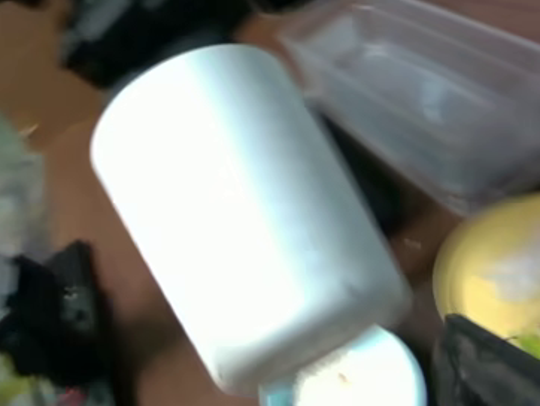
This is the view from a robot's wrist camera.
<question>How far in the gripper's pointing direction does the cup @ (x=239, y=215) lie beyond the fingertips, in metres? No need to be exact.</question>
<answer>0.04 metres.</answer>
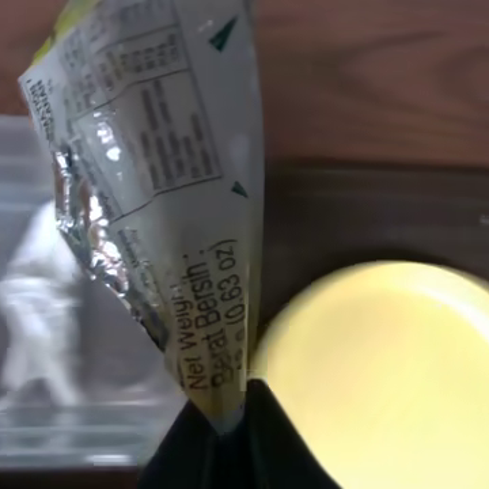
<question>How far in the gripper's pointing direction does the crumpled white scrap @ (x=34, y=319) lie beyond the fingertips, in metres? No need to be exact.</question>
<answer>0.13 metres.</answer>
